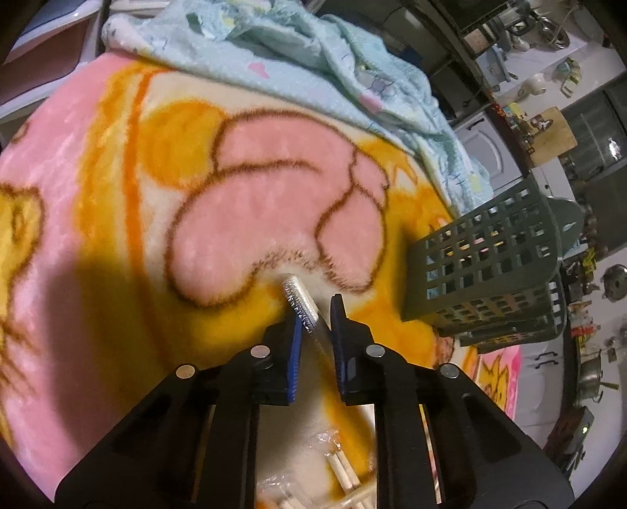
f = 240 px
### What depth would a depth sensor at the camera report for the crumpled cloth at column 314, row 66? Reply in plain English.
Somewhere near 0.198 metres.

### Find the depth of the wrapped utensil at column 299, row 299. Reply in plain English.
Approximately 0.114 metres.

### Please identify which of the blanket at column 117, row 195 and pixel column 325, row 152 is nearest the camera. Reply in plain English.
The blanket at column 117, row 195 is in front.

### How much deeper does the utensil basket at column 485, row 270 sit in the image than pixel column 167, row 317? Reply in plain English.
The utensil basket at column 485, row 270 is farther by 0.035 metres.

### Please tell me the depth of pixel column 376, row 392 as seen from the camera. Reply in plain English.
Looks like 0.065 metres.

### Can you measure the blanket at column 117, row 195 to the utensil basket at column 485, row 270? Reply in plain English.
Roughly 0.206 metres in a straight line.

